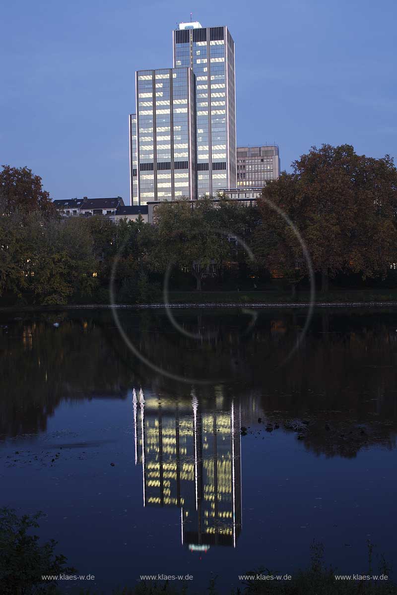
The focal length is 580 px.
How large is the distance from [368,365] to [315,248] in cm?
3841

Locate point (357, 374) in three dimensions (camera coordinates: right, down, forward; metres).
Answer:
(5.19, 2.53, 19.09)

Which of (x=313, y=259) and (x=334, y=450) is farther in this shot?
(x=313, y=259)

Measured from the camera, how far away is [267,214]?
65.4 metres

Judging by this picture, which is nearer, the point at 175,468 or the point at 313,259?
the point at 175,468

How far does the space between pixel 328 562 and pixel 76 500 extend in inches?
159

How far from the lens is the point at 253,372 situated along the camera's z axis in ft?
65.3

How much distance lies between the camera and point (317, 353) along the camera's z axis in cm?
2386

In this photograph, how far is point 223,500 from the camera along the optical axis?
9.12 m

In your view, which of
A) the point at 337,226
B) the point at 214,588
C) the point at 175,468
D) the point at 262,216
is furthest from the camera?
the point at 262,216

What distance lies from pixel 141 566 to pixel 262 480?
10.4 ft

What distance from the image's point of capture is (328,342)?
2750cm

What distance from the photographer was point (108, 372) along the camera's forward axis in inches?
806

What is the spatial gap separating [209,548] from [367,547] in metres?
2.05

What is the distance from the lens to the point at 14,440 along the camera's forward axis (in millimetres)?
12398

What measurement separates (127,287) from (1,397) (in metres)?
48.7

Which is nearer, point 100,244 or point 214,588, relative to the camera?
point 214,588

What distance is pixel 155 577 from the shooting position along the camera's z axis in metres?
6.87

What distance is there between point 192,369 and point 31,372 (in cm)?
568

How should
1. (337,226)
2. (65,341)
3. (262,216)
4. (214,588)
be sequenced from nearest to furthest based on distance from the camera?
(214,588)
(65,341)
(337,226)
(262,216)

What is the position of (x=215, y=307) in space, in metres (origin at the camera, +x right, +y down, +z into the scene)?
(1.79, 1.06, 60.81)

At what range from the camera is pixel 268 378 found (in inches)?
730

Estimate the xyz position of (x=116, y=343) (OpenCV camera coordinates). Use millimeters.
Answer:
(-4025, 2288, 28734)
